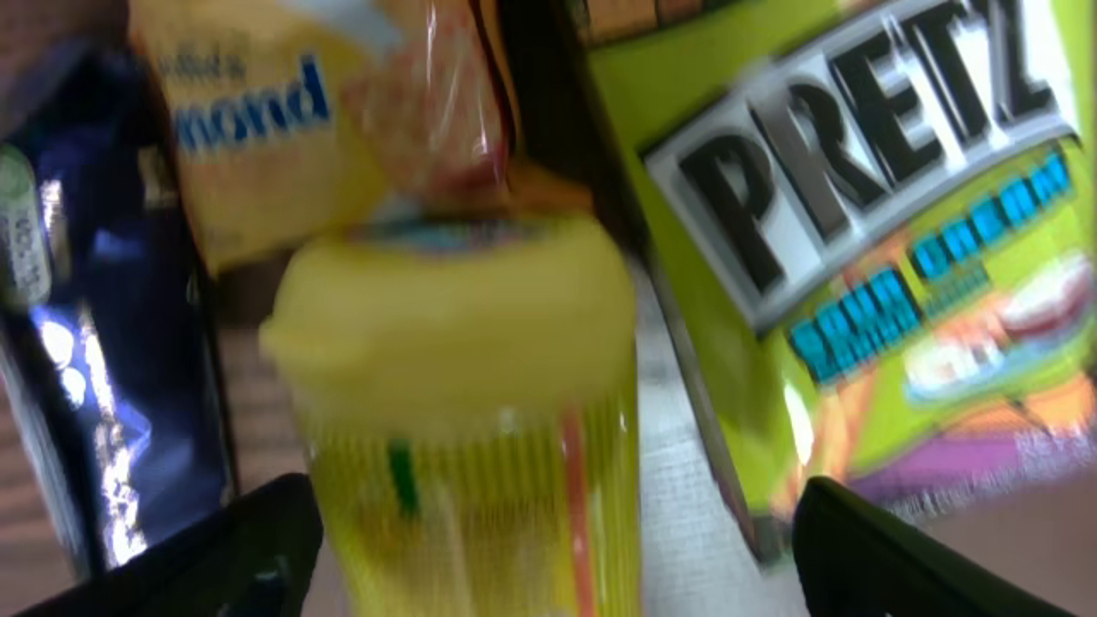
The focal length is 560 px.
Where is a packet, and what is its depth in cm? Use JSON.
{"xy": [340, 112], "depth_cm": 7.6}
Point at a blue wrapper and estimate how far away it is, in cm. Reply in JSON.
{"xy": [108, 359], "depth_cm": 9.9}
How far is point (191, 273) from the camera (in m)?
0.107
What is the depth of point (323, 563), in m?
0.147
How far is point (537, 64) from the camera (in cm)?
10.7
